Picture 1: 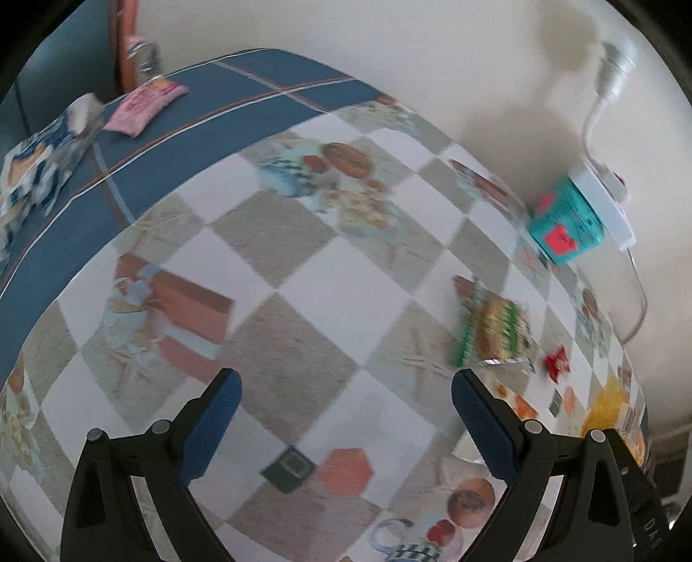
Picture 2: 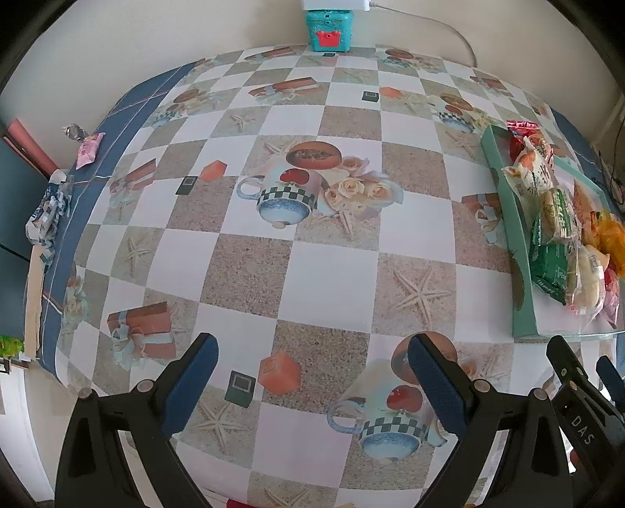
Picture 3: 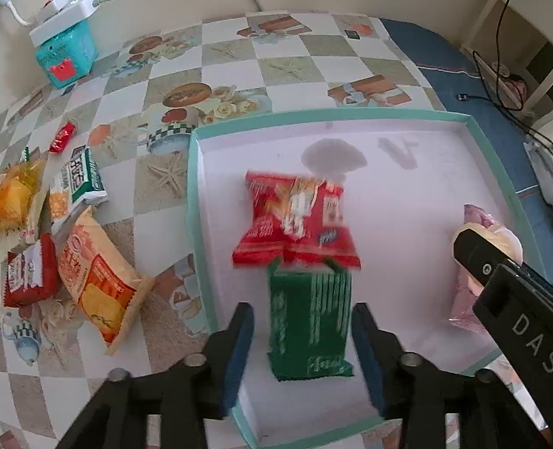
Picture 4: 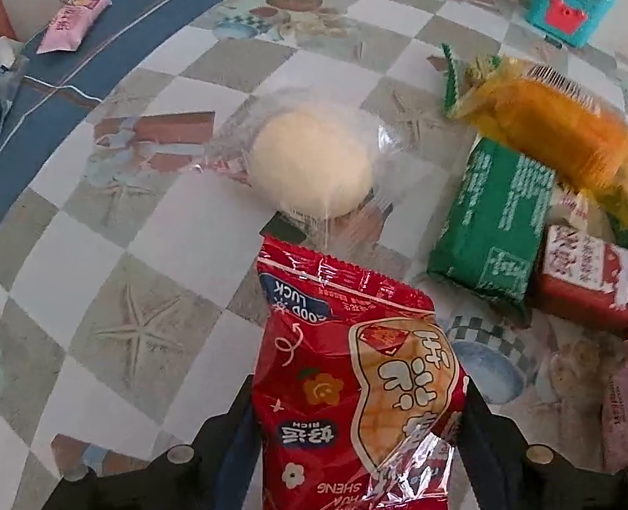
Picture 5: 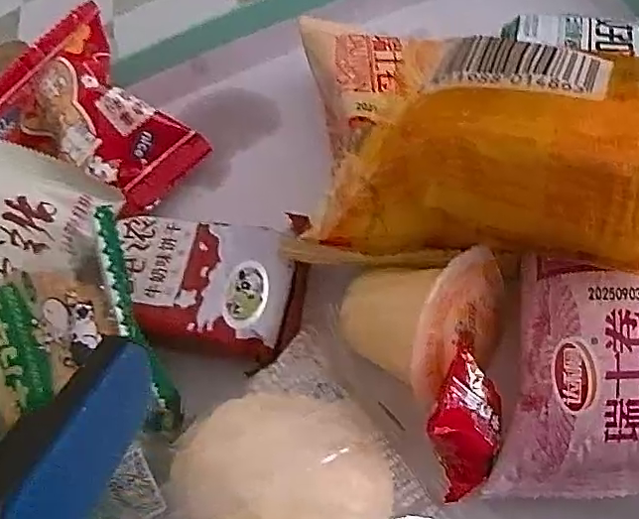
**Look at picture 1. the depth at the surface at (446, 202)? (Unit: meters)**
0.236

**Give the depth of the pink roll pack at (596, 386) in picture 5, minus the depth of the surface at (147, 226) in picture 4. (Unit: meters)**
-0.045

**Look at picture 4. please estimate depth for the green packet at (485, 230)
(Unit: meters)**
0.149

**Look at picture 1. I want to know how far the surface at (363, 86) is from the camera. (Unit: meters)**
0.305

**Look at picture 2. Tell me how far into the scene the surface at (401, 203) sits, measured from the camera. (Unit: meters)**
0.190

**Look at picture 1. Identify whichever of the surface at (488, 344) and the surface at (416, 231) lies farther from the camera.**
surface at (416, 231)

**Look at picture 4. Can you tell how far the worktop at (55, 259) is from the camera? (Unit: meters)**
0.178

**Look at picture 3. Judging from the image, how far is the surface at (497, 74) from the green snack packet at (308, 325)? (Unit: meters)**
0.658

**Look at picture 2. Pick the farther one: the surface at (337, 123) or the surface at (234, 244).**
surface at (337, 123)

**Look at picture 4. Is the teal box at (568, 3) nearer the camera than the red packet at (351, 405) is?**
no

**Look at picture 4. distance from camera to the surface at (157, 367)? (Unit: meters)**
0.154

